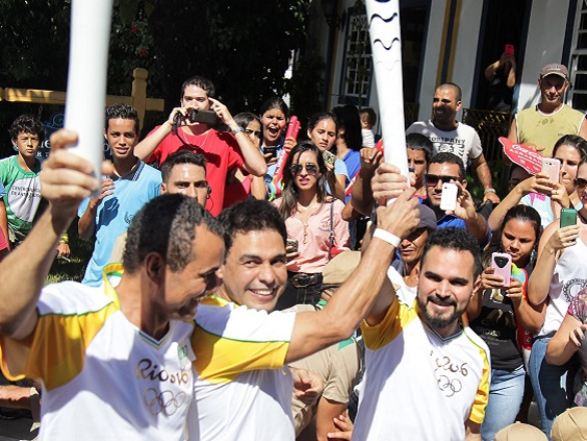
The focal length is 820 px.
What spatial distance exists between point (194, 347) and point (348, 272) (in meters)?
2.02

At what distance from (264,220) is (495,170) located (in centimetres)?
709

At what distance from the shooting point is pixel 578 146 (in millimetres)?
5576

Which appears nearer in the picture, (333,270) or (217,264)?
(217,264)

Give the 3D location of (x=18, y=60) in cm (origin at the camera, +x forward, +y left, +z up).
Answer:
(1438, 476, 276)

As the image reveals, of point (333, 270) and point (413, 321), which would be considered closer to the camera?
point (413, 321)

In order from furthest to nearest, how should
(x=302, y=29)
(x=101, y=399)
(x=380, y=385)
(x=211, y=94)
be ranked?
1. (x=302, y=29)
2. (x=211, y=94)
3. (x=380, y=385)
4. (x=101, y=399)

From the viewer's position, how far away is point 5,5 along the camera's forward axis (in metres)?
14.1

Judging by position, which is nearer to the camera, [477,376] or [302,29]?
[477,376]

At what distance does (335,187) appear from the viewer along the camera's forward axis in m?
6.08

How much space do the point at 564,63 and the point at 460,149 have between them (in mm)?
3451

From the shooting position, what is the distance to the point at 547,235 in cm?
471

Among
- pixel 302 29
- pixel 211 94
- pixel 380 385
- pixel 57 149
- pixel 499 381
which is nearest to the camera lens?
pixel 57 149

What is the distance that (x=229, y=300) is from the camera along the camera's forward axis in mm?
3154

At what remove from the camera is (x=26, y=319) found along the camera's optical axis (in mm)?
2199

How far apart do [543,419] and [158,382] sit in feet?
9.26

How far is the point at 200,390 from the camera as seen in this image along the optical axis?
2.68 metres

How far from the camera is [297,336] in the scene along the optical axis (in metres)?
2.71

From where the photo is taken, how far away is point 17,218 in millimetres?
7168

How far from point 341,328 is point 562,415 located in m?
1.87

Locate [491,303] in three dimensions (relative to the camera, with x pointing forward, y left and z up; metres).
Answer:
(4.69, -1.15, -0.48)

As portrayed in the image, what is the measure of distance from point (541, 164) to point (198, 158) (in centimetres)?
225

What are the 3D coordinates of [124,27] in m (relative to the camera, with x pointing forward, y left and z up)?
(14.46, 2.96, 3.37)
